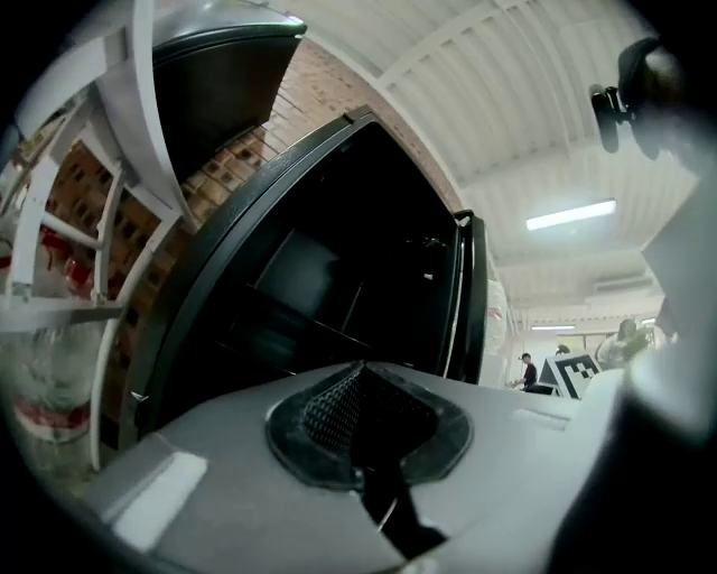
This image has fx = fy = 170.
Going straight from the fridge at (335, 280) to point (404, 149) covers 38.3 centimeters.
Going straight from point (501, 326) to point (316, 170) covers 111.6 centimeters.
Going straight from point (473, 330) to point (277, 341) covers 43.0 centimeters.
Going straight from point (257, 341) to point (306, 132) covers 81.6 centimeters.
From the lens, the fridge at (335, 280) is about 50.9 centimeters away.
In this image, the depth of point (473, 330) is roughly 25.3 centimeters.
